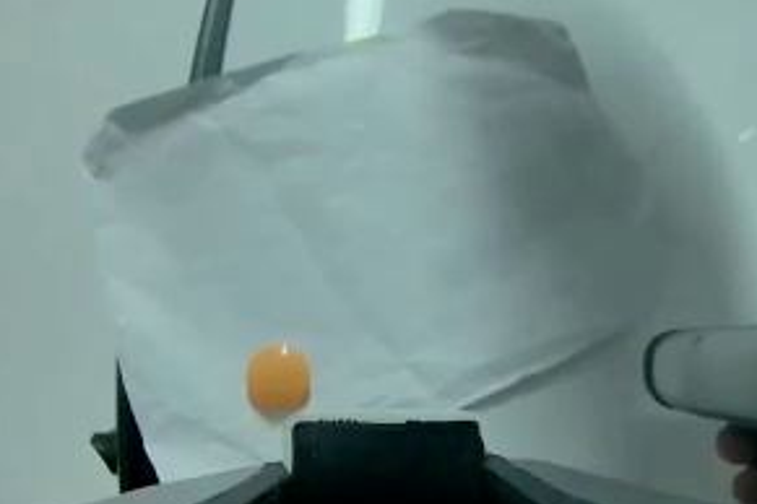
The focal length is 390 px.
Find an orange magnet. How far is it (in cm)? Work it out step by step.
Location: (279, 375)
Endpoints: (278, 346), (278, 411)
Span in the image = 411 - 346 = 65 px
Real span ≈ 3.0 cm
Distance from the camera = focal length × real span / span in the image = 390 × 3.0 / 65 = 18.0 cm
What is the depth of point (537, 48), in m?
0.212
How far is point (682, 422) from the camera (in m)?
0.186
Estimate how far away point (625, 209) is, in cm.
20.0
